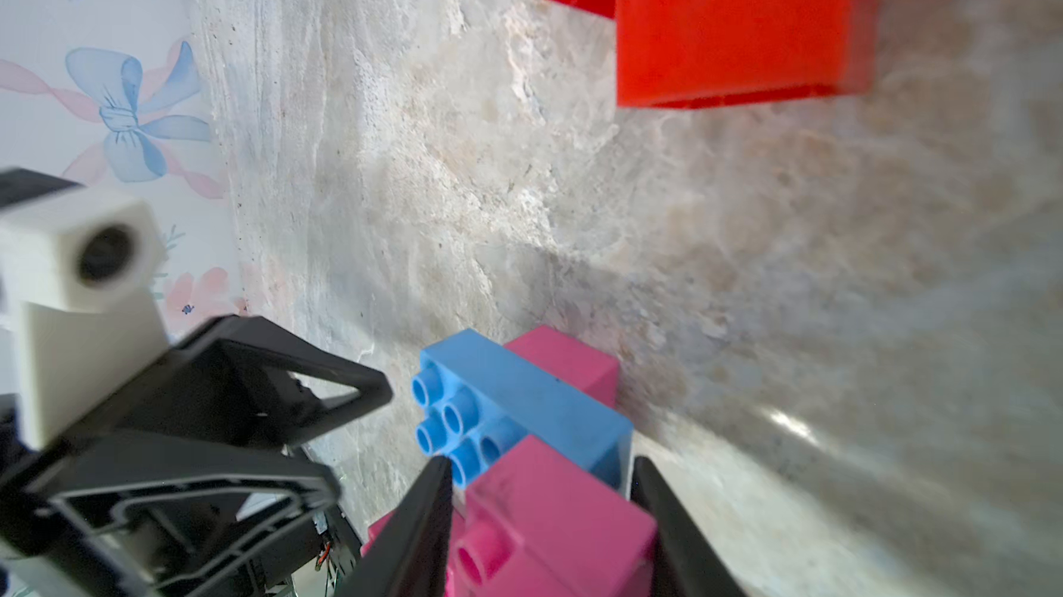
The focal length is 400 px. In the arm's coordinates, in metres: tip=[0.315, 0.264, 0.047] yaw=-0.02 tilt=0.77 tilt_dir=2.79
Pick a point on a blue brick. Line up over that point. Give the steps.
Blue brick: at (490, 399)
Going straight down, the gripper lands at: (628, 410)
Offset right in the image: about -0.017 m
Offset up in the image: about 0.014 m
Image right, in the arm's axes = (cos(yaw), sin(yaw)) = (cos(-0.02), sin(-0.02)) = (1.000, -0.020)
Image up, in the arm's axes = (-sin(yaw), cos(yaw)) = (0.020, 1.000)
Move = offset right * image right + offset up * image up = -0.017 * (1.000, -0.020) + 0.014 * (0.020, 1.000) = (-0.017, 0.014) m
Target = tip + move = (0.315, 0.264) + (-0.017, 0.014) = (0.298, 0.278) m
Length of the move = sqrt((-0.017)^2 + 0.014^2) = 0.022 m
Lined up before the move (within 0.02 m)? 0.022 >= 0.02, so no
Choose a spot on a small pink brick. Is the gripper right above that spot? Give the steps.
Small pink brick: at (554, 351)
Going straight down, the gripper lands at: (628, 410)
Offset right in the image: about -0.020 m
Offset up in the image: about 0.015 m
Image right, in the arm's axes = (cos(yaw), sin(yaw)) = (cos(-0.02), sin(-0.02)) = (1.000, -0.020)
Image up, in the arm's axes = (-sin(yaw), cos(yaw)) = (0.020, 1.000)
Move = offset right * image right + offset up * image up = -0.020 * (1.000, -0.020) + 0.015 * (0.020, 1.000) = (-0.020, 0.015) m
Target = tip + move = (0.315, 0.264) + (-0.020, 0.015) = (0.295, 0.279) m
Length of the move = sqrt((-0.020)^2 + 0.015^2) = 0.025 m
Lined up (within 0.02 m)? 0.025 >= 0.02, so no
